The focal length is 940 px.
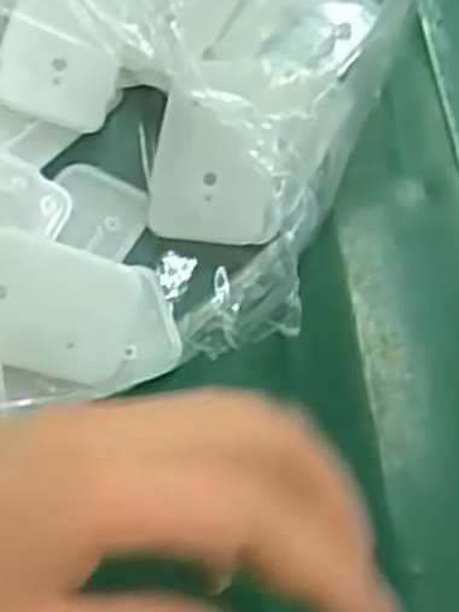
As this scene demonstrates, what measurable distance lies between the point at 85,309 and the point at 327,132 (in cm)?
10.7

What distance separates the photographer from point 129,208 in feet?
1.158

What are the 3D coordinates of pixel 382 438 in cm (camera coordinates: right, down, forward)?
(5.0, 4.4, 30.9)

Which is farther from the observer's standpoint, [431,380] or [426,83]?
[426,83]

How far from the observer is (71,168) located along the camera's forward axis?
0.361 meters

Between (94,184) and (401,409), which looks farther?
(94,184)

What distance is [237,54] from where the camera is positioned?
1.145 feet

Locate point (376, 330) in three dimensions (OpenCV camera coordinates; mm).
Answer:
(50, 8, 324)

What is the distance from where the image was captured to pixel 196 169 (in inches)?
13.40

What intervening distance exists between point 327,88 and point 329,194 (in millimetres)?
38

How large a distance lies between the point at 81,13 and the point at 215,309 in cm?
12.1

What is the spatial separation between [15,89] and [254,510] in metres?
0.208

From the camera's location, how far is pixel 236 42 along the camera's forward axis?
350 mm

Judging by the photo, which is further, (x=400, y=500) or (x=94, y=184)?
(x=94, y=184)

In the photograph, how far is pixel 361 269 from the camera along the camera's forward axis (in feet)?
1.094

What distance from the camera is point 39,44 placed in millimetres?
350

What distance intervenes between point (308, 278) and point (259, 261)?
0.062ft

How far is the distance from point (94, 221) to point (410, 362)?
12.6cm

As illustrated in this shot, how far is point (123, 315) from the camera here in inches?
12.80

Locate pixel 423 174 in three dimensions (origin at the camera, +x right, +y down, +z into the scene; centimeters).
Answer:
(7.1, -4.8, 34.8)

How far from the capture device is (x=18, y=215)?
0.324 metres
